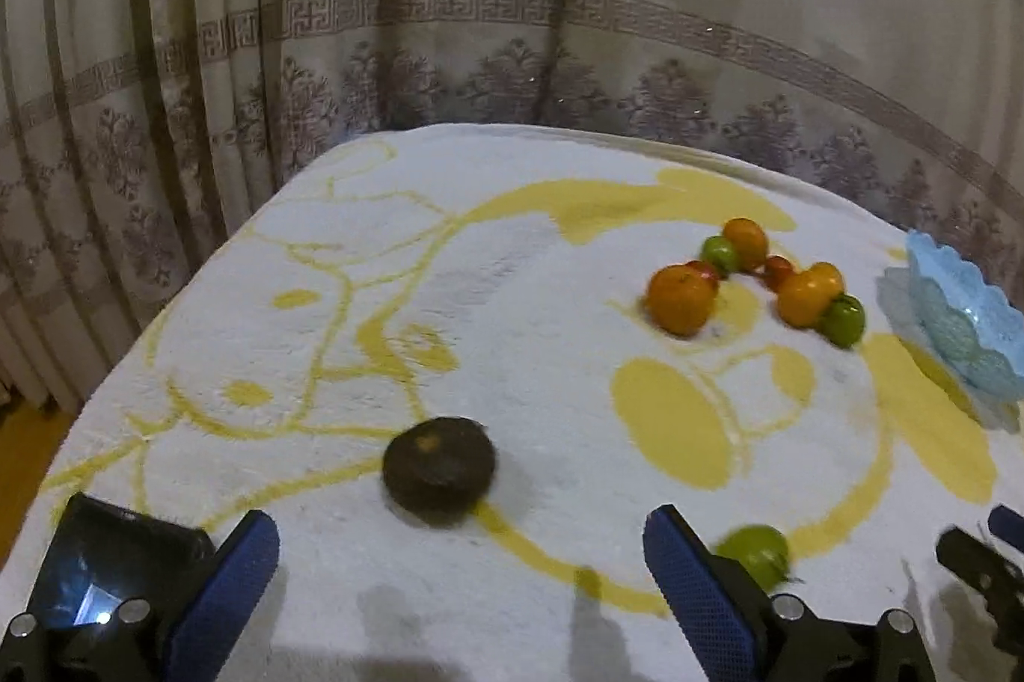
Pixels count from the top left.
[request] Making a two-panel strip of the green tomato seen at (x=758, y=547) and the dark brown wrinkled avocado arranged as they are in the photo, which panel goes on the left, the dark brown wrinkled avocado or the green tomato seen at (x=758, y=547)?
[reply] the dark brown wrinkled avocado
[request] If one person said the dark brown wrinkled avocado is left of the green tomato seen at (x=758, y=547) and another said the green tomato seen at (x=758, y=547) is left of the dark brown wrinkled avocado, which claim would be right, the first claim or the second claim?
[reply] the first claim
